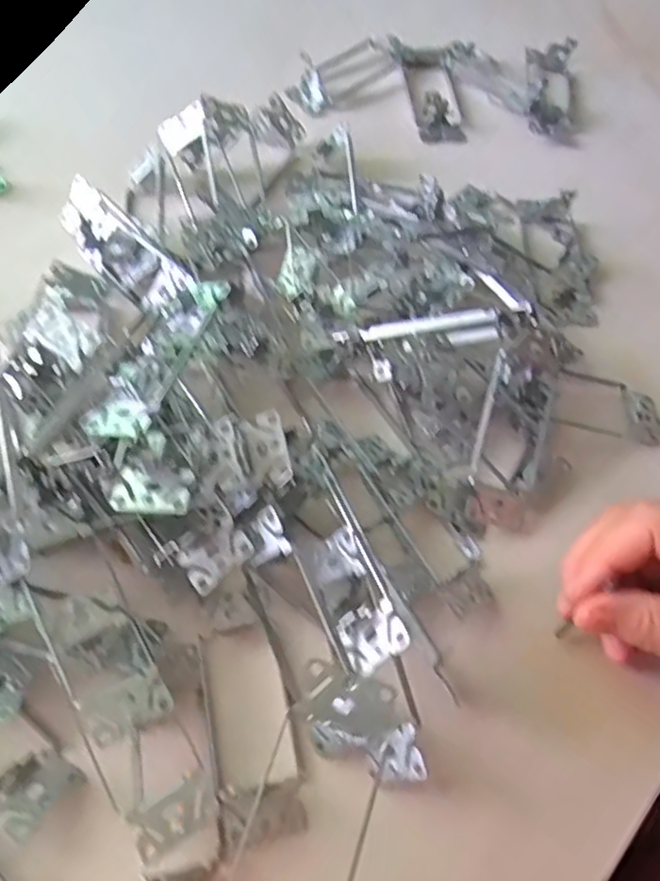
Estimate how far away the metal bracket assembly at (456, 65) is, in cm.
50.0
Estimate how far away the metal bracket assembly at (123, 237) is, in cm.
39.7
